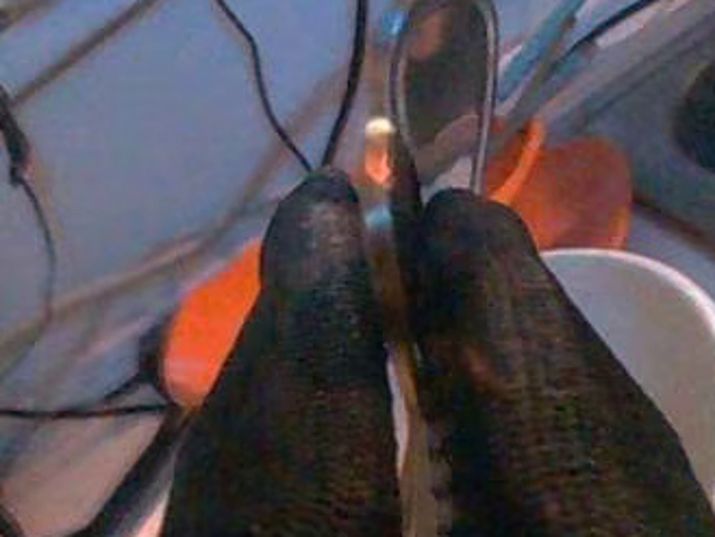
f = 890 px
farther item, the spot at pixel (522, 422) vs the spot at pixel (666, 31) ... spot at pixel (666, 31)
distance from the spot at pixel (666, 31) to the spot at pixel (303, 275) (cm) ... 48.8
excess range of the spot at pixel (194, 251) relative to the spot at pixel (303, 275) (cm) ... 48.2
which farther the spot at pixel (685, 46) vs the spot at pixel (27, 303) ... spot at pixel (27, 303)
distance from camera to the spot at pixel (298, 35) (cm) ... 52.3
